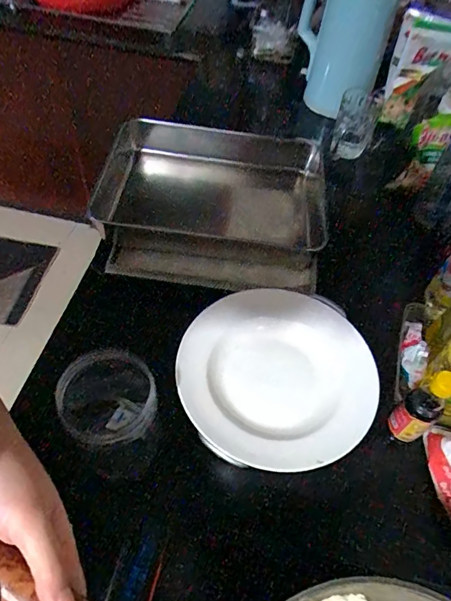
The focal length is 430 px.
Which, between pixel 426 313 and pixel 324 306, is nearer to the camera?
pixel 324 306

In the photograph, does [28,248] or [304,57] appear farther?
[28,248]

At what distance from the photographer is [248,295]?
53.6cm

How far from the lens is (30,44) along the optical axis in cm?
146.0

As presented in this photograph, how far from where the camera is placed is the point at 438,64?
95.0cm

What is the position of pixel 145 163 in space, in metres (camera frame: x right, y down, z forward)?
(-0.161, -0.275, 0.859)

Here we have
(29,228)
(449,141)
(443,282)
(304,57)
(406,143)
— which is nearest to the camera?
(443,282)

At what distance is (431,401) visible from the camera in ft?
1.555

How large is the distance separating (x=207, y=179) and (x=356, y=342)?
1.677 ft

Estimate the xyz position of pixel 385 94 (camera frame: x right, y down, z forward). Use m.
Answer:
(0.377, -0.486, 1.012)

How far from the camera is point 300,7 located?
112.7 centimetres

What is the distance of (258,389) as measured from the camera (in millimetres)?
488

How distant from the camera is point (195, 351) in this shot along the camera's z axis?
0.496m

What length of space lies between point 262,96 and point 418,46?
579 mm

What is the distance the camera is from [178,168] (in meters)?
0.865

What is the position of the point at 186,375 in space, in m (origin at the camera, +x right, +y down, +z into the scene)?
(-0.043, 0.083, 0.472)

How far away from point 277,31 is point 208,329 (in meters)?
1.080

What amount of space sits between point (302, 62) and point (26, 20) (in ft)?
3.183

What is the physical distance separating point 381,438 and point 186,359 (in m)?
0.272

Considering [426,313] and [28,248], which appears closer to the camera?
[426,313]

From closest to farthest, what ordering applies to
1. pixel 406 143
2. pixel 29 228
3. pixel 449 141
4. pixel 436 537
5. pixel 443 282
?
pixel 436 537
pixel 443 282
pixel 449 141
pixel 406 143
pixel 29 228

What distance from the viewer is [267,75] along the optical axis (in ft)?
4.405

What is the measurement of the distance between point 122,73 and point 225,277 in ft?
3.728
